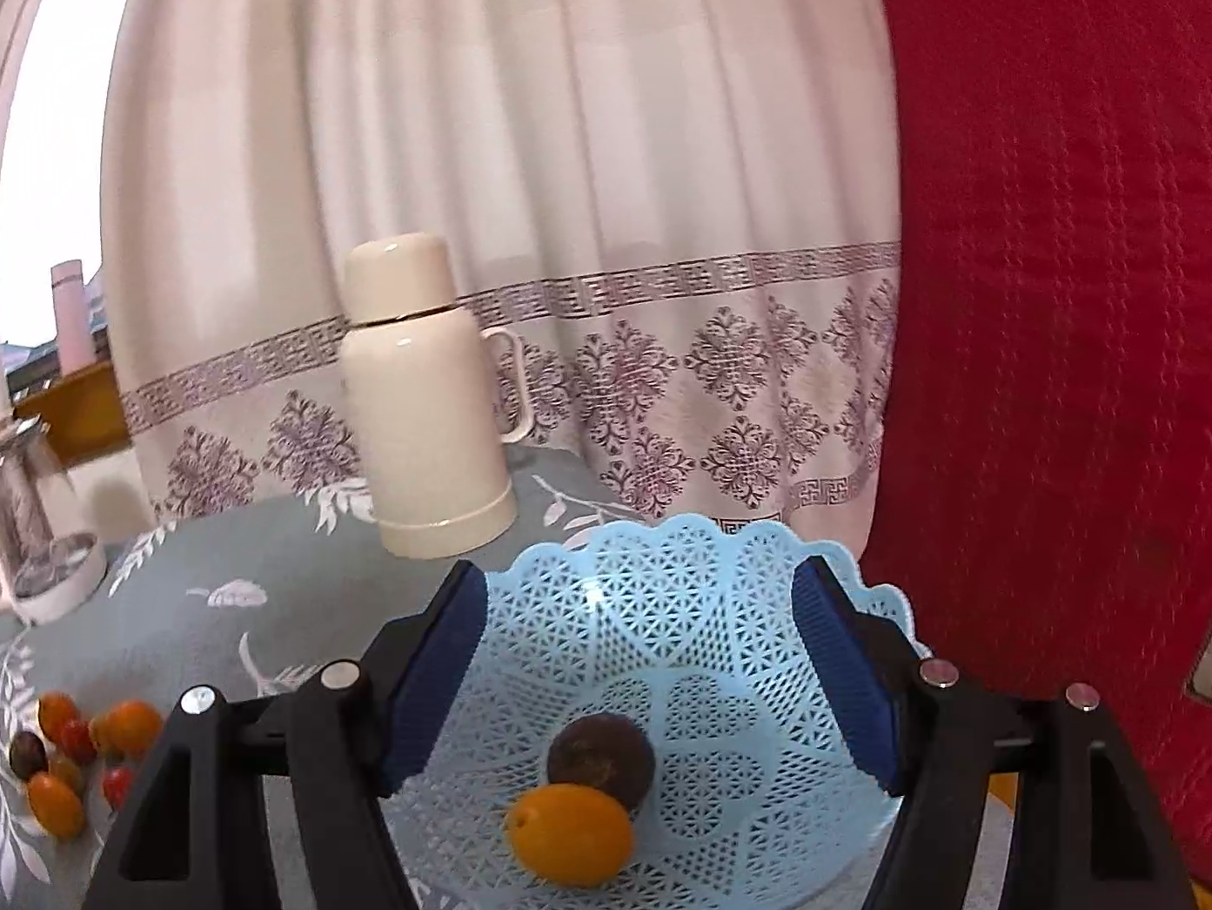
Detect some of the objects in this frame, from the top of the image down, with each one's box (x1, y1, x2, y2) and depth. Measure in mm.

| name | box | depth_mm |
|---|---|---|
| cream thermos jug | [340, 233, 534, 559] | 363 |
| dark brown round fruit | [546, 713, 655, 812] | 174 |
| orange fruit | [505, 784, 633, 888] | 128 |

